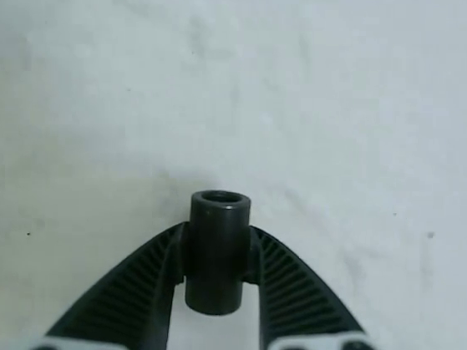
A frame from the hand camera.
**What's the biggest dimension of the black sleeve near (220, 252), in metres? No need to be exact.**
about 0.04 m

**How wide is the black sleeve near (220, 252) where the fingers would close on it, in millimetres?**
about 19 mm

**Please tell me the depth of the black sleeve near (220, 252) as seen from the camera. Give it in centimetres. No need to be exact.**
about 12 cm

